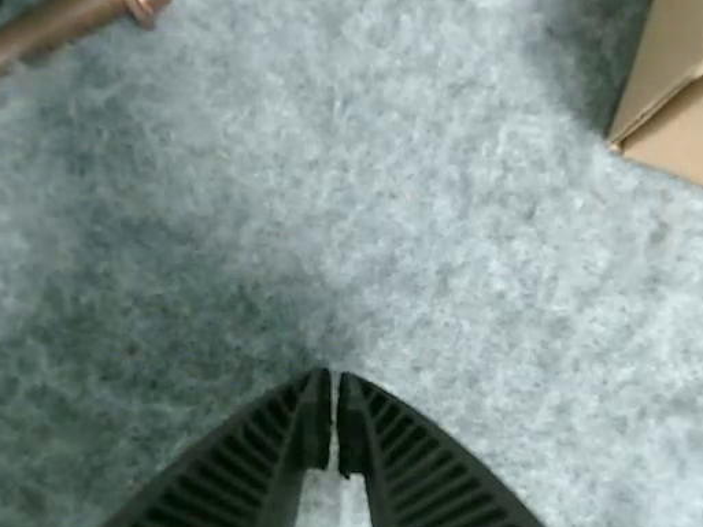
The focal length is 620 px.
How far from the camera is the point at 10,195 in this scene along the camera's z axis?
137 mm

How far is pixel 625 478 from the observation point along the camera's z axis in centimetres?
13.0

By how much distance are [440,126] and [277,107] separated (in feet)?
0.12

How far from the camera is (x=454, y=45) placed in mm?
143

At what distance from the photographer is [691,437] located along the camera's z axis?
13.1cm

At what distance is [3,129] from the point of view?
139mm

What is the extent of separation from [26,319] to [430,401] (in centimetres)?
8.7

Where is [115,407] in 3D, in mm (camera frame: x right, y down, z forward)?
(-49, 30, 131)

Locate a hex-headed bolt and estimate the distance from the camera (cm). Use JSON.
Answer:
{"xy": [62, 19], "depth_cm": 13.6}

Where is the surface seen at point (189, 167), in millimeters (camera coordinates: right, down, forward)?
(-36, -21, 138)

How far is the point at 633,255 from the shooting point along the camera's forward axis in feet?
0.45

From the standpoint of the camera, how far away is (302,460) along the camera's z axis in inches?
4.36

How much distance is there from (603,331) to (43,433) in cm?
12.1

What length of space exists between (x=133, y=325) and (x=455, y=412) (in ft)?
0.23

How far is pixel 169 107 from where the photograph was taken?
0.14 metres
